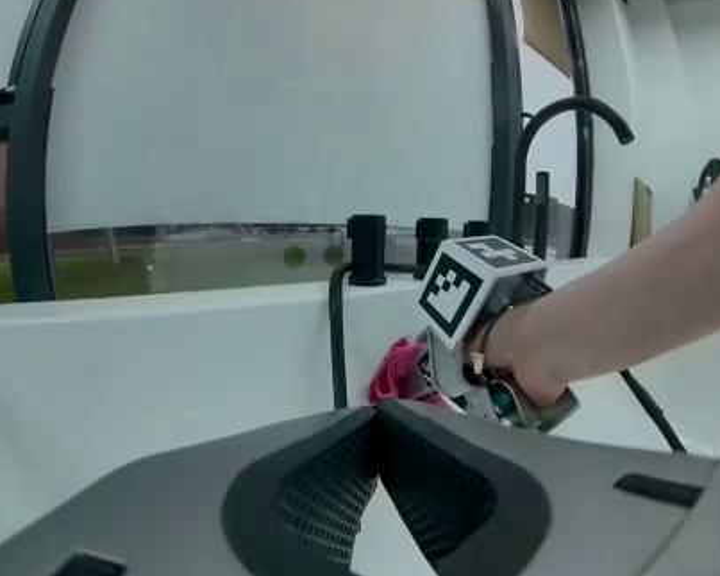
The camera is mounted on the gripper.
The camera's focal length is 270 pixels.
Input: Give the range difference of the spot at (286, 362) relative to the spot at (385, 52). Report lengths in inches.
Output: -18.2 in
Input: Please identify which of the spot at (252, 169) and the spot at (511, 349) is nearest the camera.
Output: The spot at (511, 349)
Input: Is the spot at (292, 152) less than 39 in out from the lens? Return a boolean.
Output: True
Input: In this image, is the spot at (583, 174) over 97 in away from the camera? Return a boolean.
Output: False
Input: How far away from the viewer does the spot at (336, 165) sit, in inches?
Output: 29.8 in
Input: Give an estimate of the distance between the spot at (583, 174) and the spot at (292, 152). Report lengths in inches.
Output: 67.5 in
